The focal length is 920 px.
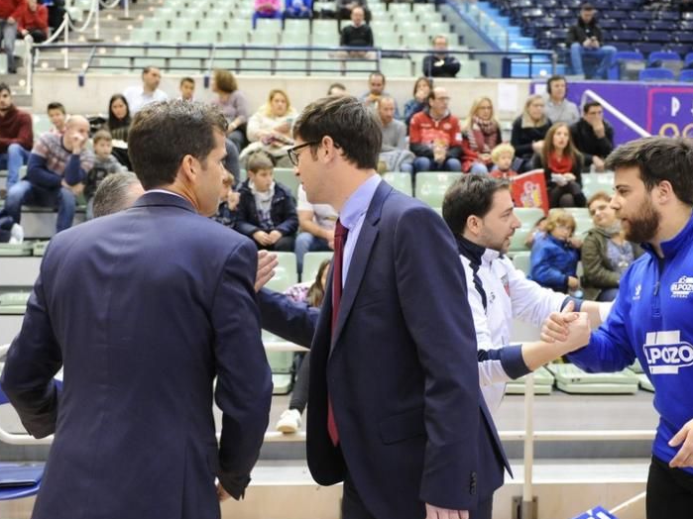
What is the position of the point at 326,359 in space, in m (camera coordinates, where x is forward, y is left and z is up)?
(2.08, 0.04, -0.23)

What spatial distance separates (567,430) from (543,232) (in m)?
1.80

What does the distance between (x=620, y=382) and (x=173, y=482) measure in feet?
12.3

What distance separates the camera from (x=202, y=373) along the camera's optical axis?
1838 mm

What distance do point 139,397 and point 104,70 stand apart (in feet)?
31.5

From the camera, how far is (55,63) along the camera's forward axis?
36.1ft

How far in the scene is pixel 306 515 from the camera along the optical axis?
4.20 meters

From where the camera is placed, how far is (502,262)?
9.68 feet

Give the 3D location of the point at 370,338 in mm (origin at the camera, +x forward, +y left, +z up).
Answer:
(1941, -50, -166)

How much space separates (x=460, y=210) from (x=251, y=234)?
12.5 ft

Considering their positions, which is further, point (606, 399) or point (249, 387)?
point (606, 399)

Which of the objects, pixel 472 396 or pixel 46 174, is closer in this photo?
pixel 472 396

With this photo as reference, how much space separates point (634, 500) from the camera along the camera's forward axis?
155 inches

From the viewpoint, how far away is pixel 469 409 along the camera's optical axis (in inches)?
73.2

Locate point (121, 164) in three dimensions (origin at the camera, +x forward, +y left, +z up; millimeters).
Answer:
(7347, 1784, 750)

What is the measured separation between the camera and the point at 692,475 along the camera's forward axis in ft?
7.42

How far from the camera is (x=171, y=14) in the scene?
14.6 meters

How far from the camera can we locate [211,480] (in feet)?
6.05

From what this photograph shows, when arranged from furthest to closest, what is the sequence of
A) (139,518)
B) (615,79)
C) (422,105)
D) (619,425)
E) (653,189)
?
(615,79), (422,105), (619,425), (653,189), (139,518)

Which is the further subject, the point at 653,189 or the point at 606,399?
the point at 606,399

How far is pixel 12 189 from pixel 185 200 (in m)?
5.61

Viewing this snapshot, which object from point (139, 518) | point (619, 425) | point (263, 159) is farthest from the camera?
point (263, 159)

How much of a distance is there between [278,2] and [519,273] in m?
12.1
